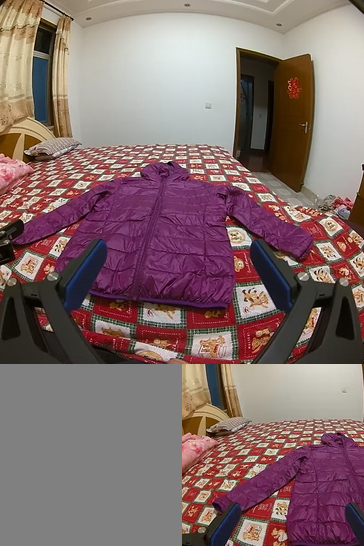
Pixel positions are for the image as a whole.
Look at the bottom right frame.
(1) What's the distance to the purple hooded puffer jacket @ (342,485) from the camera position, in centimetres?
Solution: 37.5 centimetres.
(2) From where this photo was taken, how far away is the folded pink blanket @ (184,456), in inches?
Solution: 28.9 inches.
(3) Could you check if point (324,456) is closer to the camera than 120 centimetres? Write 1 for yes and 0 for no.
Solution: 1
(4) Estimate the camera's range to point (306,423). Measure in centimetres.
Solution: 135.8 centimetres.
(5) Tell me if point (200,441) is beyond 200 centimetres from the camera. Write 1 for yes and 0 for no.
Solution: 0
